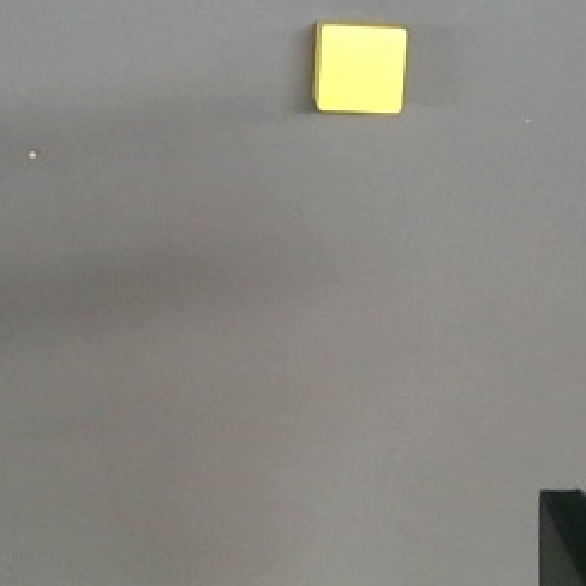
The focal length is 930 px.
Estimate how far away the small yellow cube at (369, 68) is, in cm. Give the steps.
Real size ≈ 5.3 cm
Opposite edges: (314, 66), (405, 70)
Size in the image = √((405 - 314)² + (70 - 66)²) = 91 px
Depth = focal length · real size / size in the image = 930 · 5.3 / 91 = 54.2 cm
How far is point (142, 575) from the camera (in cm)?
65.2
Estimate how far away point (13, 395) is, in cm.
61.6
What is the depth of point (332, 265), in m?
0.610
